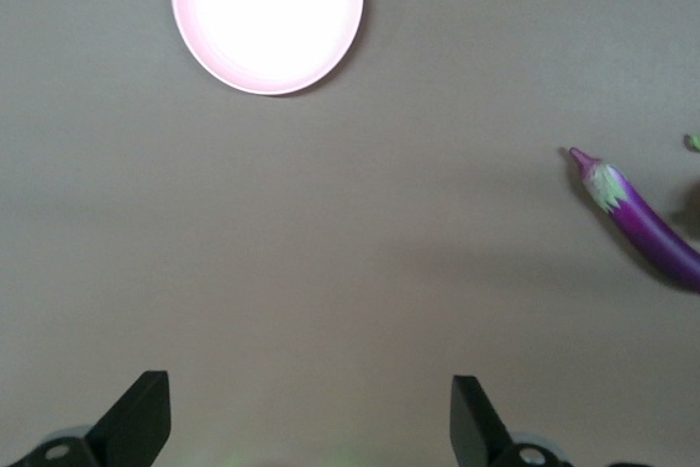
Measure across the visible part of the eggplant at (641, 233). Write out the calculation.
Actual span ≈ 3.7 cm
Opposite edges: (632, 244), (657, 217)
Apparent span = √((657 - 632)² + (244 - 217)²) = 37 px
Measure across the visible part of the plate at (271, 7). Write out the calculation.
Actual span ≈ 19.7 cm
Opposite edges: (173, 7), (362, 7)
Apparent span = 362 - 173 = 189 px
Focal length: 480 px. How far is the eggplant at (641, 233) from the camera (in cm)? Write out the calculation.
Depth = focal length × actual span / apparent span = 480 × 3.7 / 37 = 48.0 cm
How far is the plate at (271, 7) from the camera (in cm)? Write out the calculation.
Depth = focal length × actual span / apparent span = 480 × 19.7 / 189 = 50.0 cm
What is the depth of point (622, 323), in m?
0.569
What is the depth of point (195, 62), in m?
0.532
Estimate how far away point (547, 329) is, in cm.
57.8
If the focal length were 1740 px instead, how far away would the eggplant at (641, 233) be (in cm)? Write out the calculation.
Depth = focal length × actual span / apparent span = 1740 × 3.7 / 37 = 174.0 cm
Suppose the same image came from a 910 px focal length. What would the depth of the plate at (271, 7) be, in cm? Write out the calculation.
Depth = focal length × actual span / apparent span = 910 × 19.7 / 189 = 94.9 cm
